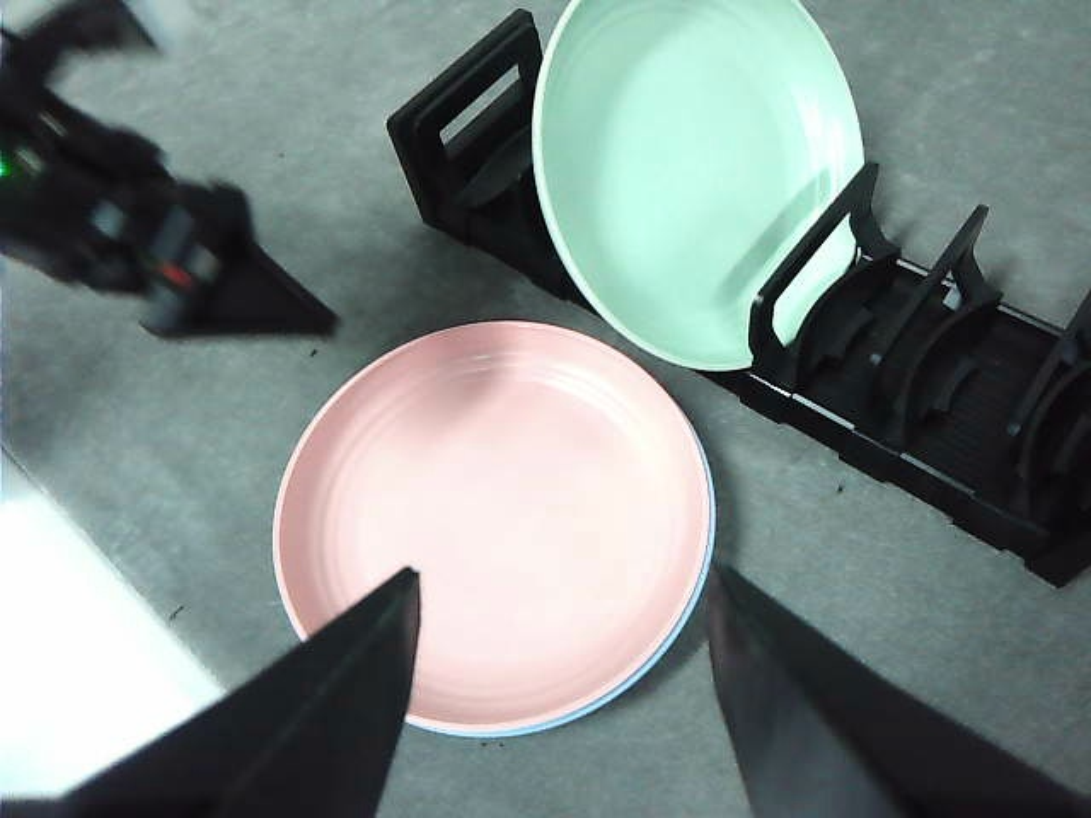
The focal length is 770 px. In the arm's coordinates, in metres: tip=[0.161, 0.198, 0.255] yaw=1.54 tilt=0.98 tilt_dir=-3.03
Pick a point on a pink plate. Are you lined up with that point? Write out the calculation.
Pink plate: at (496, 520)
Where the gripper would land if it went straight down: (666, 798)
Gap right in the picture ~ -0.074 m
Gap up in the picture ~ 0.122 m
Picture right, in the arm's axes = (cos(yaw), sin(yaw)) = (cos(1.54), sin(1.54)) = (0.031, 1.000)
Picture up, in the arm's axes = (-sin(yaw), cos(yaw)) = (-1.000, 0.031)
Move = gap right * picture right + gap up * picture up = -0.074 * (0.031, 1.000) + 0.122 * (-1.000, 0.031) = (-0.124, -0.070) m
New position = tip + move = (0.161, 0.198) + (-0.124, -0.070) = (0.037, 0.128) m
Distance to move = sqrt((-0.124)**2 + (-0.070)**2) = 0.142 m
Lined up (within 0.02 m)? 0.142 >= 0.02, so no
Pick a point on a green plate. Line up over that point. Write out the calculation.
Green plate: at (691, 162)
Where the gripper would land if it went straight down: (666, 798)
Gap right in the picture ~ 0.037 m
Gap up in the picture ~ 0.277 m
Picture right, in the arm's axes = (cos(yaw), sin(yaw)) = (cos(1.54), sin(1.54)) = (0.031, 1.000)
Picture up, in the arm's axes = (-sin(yaw), cos(yaw)) = (-1.000, 0.031)
Move = gap right * picture right + gap up * picture up = 0.037 * (0.031, 1.000) + 0.277 * (-1.000, 0.031) = (-0.276, 0.046) m
New position = tip + move = (0.161, 0.198) + (-0.276, 0.046) = (-0.115, 0.244) m
Distance to move = sqrt((-0.276)**2 + 0.046**2) = 0.280 m
Already lined up (within 0.02 m)? 0.280 >= 0.02, so no
